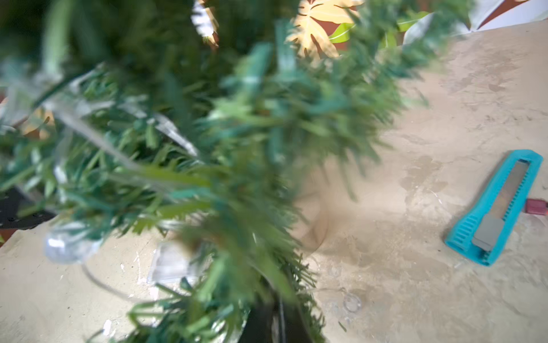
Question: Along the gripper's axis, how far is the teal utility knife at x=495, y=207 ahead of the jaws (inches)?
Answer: 3.8 in

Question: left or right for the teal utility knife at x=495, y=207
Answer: right

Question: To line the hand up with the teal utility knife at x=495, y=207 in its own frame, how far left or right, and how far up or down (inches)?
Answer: 8.8 in to the right and 1.2 in down

